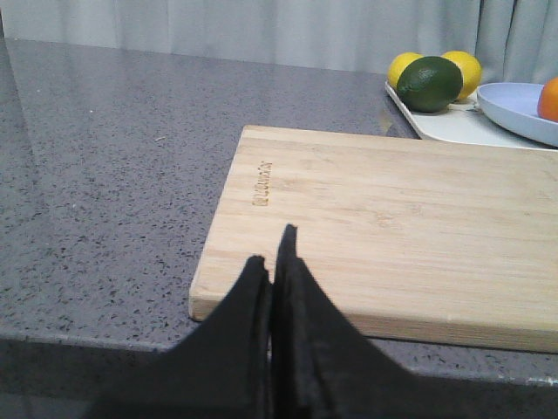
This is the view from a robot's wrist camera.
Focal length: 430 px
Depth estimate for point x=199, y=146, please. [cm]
That's 39.4 centimetres.
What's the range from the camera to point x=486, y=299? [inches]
8.2 inches, roughly.
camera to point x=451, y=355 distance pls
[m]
0.194 metres from the camera.
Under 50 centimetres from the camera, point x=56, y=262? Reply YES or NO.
YES
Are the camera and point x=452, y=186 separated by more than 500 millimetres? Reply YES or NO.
NO
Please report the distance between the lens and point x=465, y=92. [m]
Point x=465, y=92 sits about 0.581 metres away.
